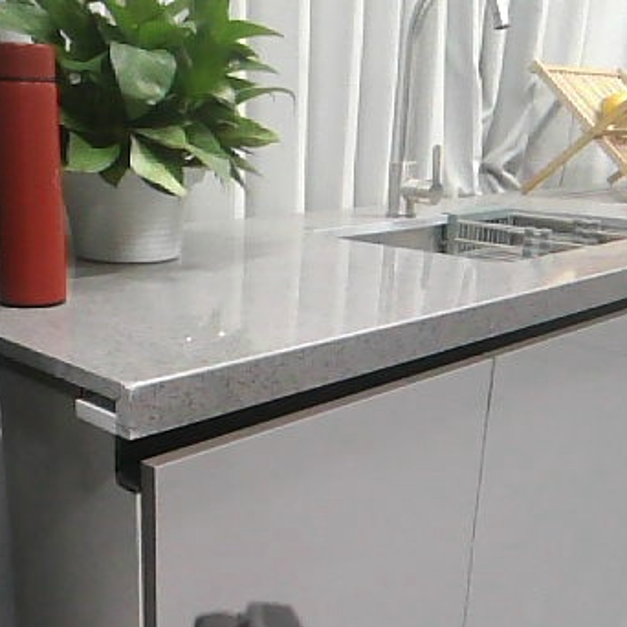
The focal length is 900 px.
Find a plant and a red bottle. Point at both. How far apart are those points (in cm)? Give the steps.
Plant: at (140, 94), depth ~ 100.7 cm
Red bottle: at (26, 175), depth ~ 85.8 cm
Offset across the image ~ 15.9 cm
Depth offset = 100.7 - 85.8 = 14.9 cm
Straight-line distance = sqrt(offset across the image**2 + depth offset**2) = sqrt(15.9**2 + 14.9**2) = 21.8 cm
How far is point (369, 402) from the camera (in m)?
0.906
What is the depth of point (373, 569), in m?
0.992
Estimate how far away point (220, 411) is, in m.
0.762
